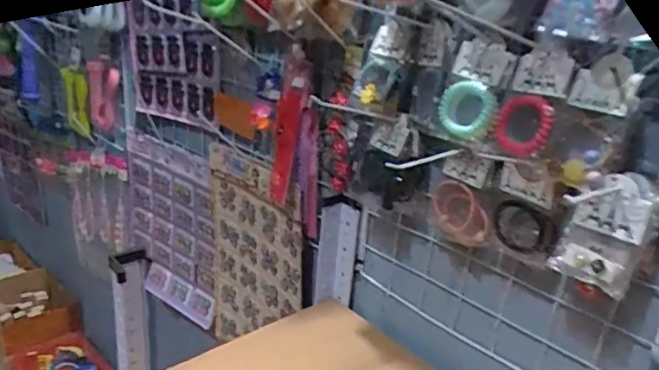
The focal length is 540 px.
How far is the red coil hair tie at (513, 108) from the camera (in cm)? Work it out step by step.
Opposite edges: (524, 94), (524, 157)
Physical span ≈ 5.4 cm
Span in pixels = 157 - 94 = 63 px
Distance from the camera = focal length * physical span / span in pixels = 540 * 5.4 / 63 = 46.3 cm
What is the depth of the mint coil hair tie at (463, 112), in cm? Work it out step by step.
Opposite edges: (467, 80), (467, 140)
Physical span ≈ 5.6 cm
Span in pixels = 140 - 80 = 60 px
Distance from the camera = focal length * physical span / span in pixels = 540 * 5.6 / 60 = 50.4 cm
